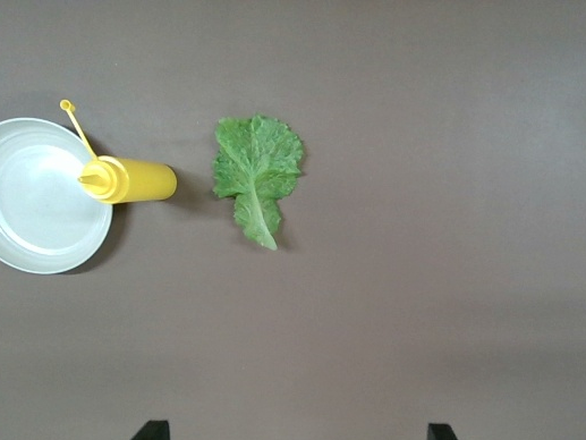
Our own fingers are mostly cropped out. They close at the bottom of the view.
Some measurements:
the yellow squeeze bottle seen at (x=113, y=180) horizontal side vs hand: left
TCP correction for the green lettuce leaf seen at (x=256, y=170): 8.0 centimetres left; 14.4 centimetres up
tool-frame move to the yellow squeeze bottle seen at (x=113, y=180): 20.2 centimetres left; 12.0 centimetres up; 28.6 centimetres forward
